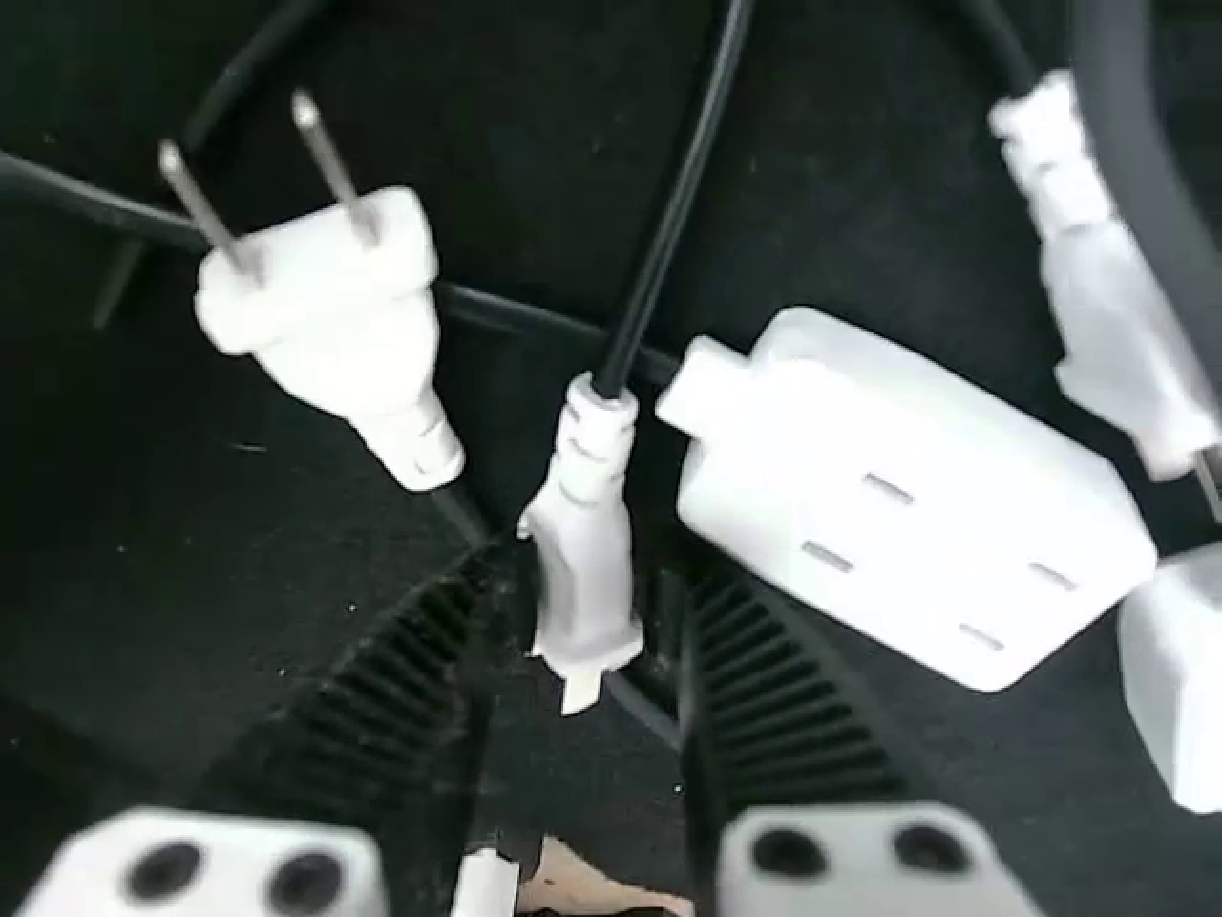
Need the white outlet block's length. Approximately 5.8 cm.
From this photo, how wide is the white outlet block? I'd say 3.3 cm.
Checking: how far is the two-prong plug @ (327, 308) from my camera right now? It's 9.7 cm away.
